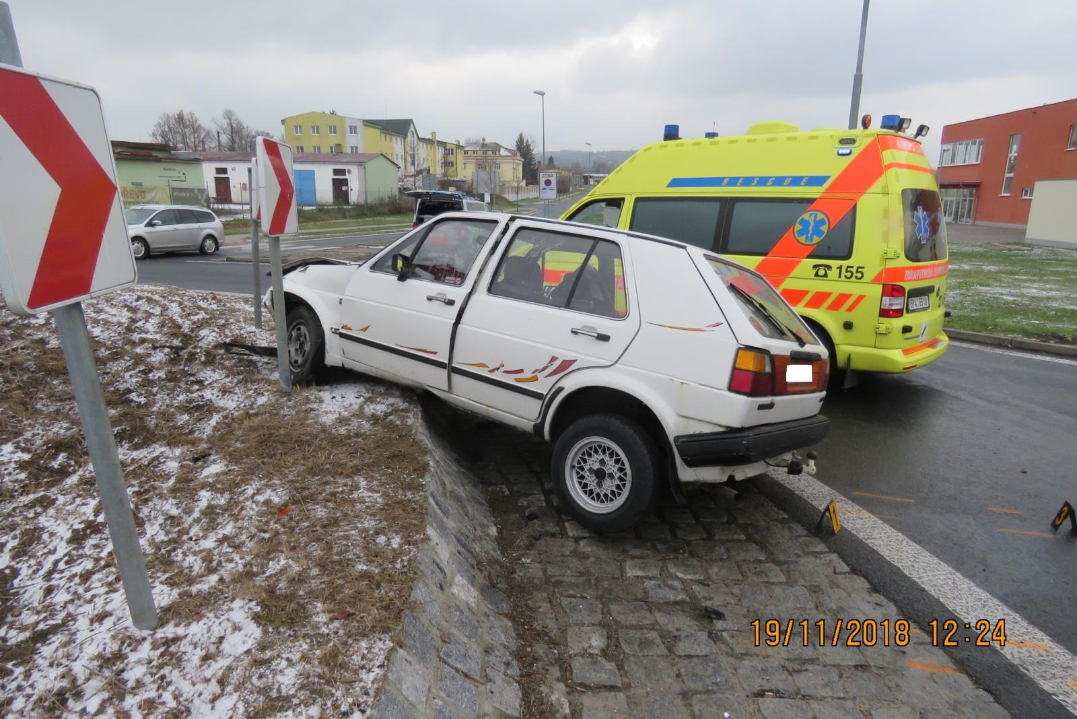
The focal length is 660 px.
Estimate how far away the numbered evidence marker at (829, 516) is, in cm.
405.9
